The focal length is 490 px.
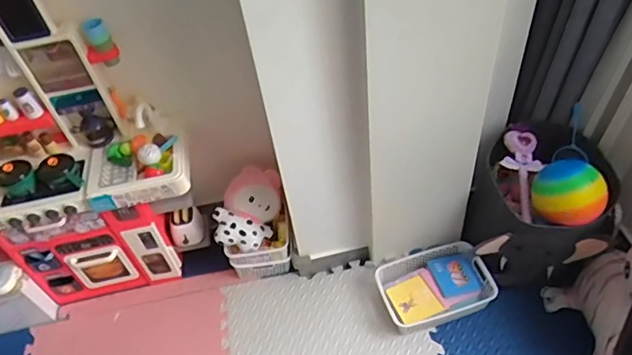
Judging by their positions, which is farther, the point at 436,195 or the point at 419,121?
the point at 436,195

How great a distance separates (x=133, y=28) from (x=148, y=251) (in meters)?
0.619

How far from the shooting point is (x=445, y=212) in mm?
1389

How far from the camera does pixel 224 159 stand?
1.416m

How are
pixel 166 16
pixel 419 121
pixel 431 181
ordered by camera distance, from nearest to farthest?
pixel 166 16 → pixel 419 121 → pixel 431 181

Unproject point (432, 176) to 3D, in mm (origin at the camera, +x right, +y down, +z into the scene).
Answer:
(310, -3, 1310)

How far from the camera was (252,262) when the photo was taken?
1426 millimetres

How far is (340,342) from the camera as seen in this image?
135.3cm

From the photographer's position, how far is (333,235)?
1.374 meters

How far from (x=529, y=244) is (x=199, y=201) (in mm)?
939

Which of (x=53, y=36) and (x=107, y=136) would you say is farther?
(x=107, y=136)

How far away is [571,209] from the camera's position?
3.734 feet

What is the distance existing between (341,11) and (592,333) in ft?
3.304

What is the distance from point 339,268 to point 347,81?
2.179 feet

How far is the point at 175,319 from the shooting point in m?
1.432

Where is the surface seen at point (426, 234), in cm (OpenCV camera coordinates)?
(31.6, 16.4, 141.1)

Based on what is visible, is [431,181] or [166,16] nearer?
[166,16]

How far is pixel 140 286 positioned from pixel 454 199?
955 mm

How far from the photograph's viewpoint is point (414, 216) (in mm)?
1371

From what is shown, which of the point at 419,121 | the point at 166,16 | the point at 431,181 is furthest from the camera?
the point at 431,181

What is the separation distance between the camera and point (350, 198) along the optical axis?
1281 mm

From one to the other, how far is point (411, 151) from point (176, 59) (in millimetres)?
611

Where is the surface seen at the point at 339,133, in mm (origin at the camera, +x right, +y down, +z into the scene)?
(53, -99, 1120)
